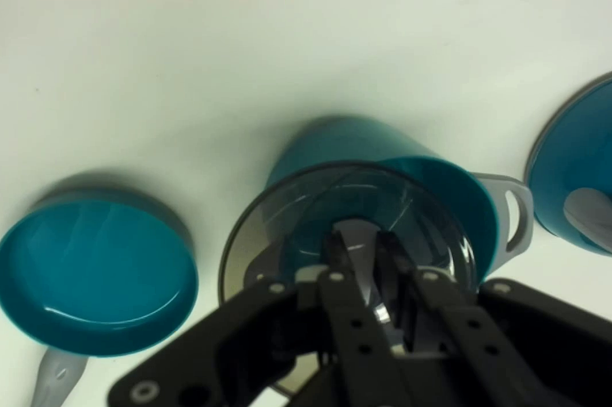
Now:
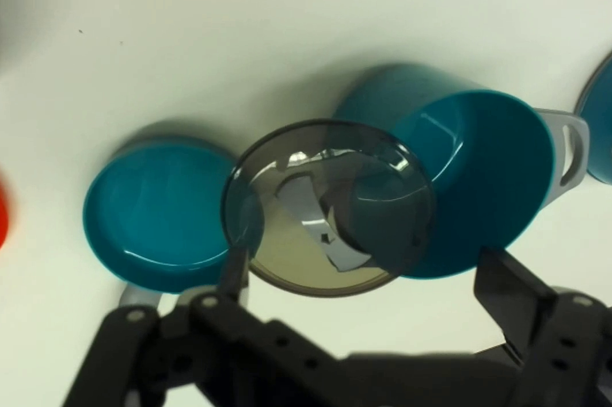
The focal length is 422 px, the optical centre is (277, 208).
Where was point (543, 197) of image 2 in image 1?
[489, 263]
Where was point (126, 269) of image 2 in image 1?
[43, 329]
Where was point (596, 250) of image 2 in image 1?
hidden
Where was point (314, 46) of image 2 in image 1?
[251, 97]
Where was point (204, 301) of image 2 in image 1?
on the gripper
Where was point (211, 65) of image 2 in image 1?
[139, 115]
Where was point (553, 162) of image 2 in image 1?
[497, 229]
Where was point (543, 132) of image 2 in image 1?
[484, 198]
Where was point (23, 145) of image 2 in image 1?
out of view
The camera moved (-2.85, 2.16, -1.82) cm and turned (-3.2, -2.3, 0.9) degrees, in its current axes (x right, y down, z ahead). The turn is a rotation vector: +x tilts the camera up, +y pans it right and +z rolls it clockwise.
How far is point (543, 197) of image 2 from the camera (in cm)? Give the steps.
Same point in image 1: (489, 263)
Lens distortion: small
Without the rotation = (489, 263) rotated by (3.2, 2.3, -0.9) degrees = (510, 237)
Disparity in y = 237 - 197 = 40 px
Pixels from centre = 237 - 208 = 29 px
Depth = (focal length * move down - pixels from centre * move ahead) / disparity = (422 * 2.16 - 29 * (-1.82)) / 40 = (911.52 - (-52.78)) / 40 = 964.3 / 40 = 24.1 cm
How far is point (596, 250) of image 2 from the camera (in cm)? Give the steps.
Same point in image 1: hidden, so can't triangulate
Depth ~ 37.6 cm
